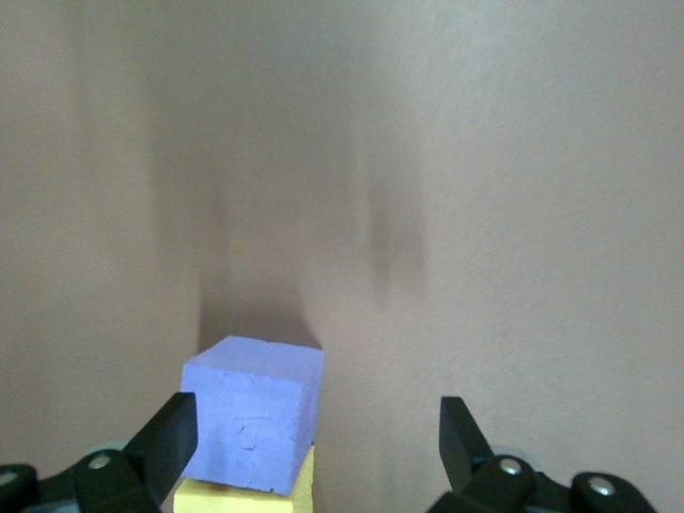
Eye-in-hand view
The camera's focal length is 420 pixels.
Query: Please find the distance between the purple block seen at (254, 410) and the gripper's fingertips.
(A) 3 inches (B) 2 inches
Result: B
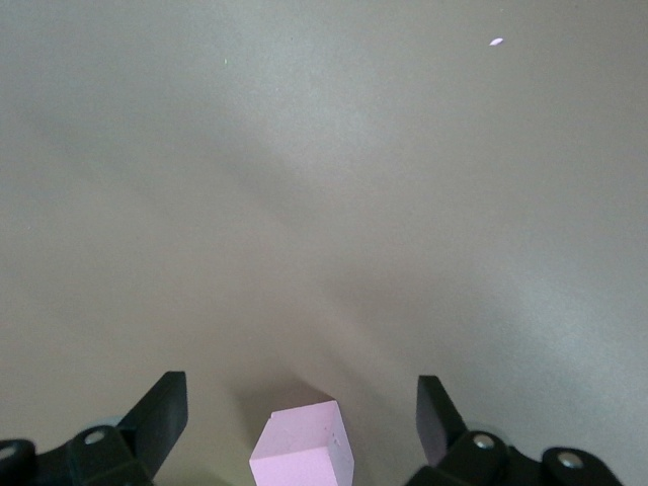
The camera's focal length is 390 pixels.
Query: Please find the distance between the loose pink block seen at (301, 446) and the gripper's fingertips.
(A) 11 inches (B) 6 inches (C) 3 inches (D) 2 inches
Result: B
